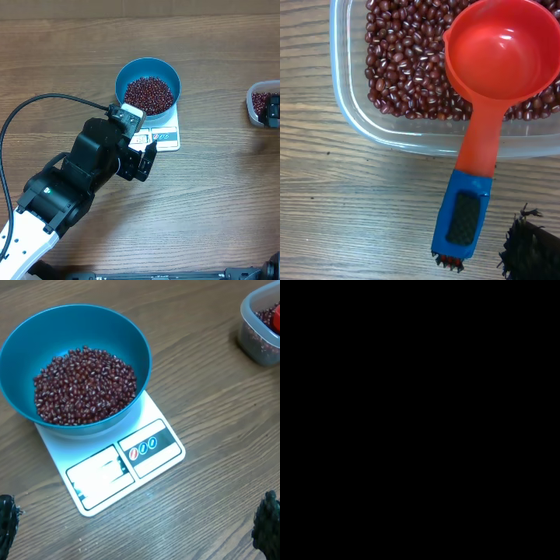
The lateral and vertical move bringing the gripper in line with the red scoop located at (506, 51) is 7.3 cm right and 5.6 cm up.
Along the tool axis, the red scoop located at (506, 51) sits beyond the tool tip by 9.2 cm.
